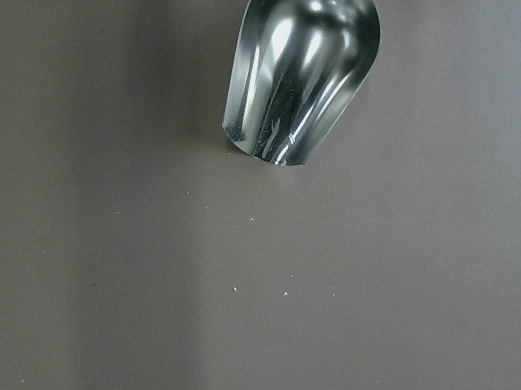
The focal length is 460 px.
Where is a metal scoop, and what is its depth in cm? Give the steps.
Position in the image: (310, 30)
Endpoints: (243, 20), (377, 47)
Size in pixels = √((377 − 243)² + (47 − 20)²) = 137 px
Actual size ≈ 9.6 cm
Distance from the camera = focal length × actual size / size in pixels = 460 × 9.6 / 137 = 32.2 cm
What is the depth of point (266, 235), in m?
0.360
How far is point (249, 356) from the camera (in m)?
0.360
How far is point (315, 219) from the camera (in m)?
0.363
